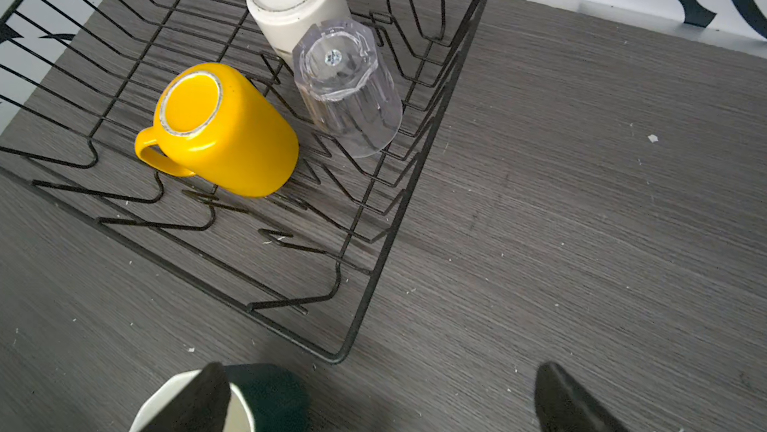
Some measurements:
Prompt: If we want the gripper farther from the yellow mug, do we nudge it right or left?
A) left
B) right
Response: B

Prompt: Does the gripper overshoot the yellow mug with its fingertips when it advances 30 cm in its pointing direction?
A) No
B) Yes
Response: B

